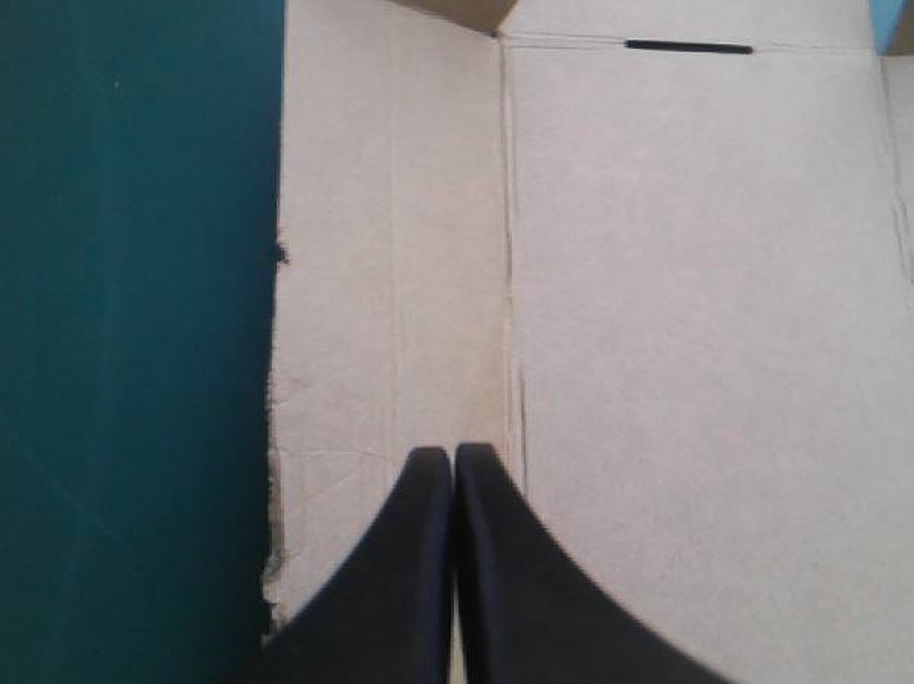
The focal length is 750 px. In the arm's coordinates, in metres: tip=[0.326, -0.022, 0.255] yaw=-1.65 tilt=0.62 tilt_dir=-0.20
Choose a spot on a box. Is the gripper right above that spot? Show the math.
Box: pixel (696, 358)
Going straight down, the gripper lands at: (413, 501)
Offset right in the image: about 0.115 m
Offset up in the image: about 0.054 m
Image right, in the arm's axes = (cos(yaw), sin(yaw)) = (cos(-1.65), sin(-1.65)) = (-0.079, -0.997)
Image up, in the arm's axes = (-sin(yaw), cos(yaw)) = (0.997, -0.079)
Move = offset right * image right + offset up * image up = 0.115 * (-0.079, -0.997) + 0.054 * (0.997, -0.079) = (0.045, -0.119) m
New position = tip + move = (0.326, -0.022) + (0.045, -0.119) = (0.371, -0.141) m
Length of the move = sqrt(0.045^2 + (-0.119)^2) = 0.127 m
Lined up (within 0.02 m)? 0.127 >= 0.02, so no
